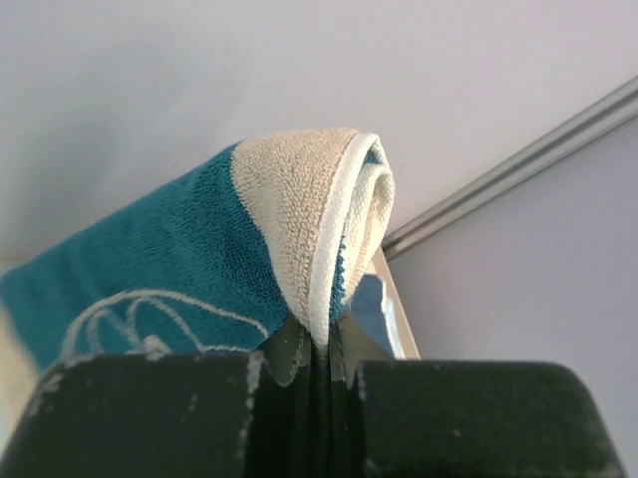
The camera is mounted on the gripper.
Prompt: Report the depth value at the spot near (180, 270). Answer in inches. Reply in plain English.
Response: Looks like 6.4 inches.

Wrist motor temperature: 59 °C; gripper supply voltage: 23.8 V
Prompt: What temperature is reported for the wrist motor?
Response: 59 °C

Prompt: Not the pixel distance, the real one: how far is the spot near (180, 270) from the point at (294, 107), in inches? Reply in plain English.
Response: Roughly 6.2 inches in a straight line.

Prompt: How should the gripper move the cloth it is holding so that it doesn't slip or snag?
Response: Keep a firm pinch on the cloth and lift it slowly and smoothly.

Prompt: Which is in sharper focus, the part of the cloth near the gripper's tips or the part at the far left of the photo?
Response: The part near the gripper's tips is sharper, while the far left is blurry.

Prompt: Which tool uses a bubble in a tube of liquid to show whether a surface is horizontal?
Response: A spirit level

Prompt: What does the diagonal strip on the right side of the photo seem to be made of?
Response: It seems to be made of shiny, silver-coloured metal.

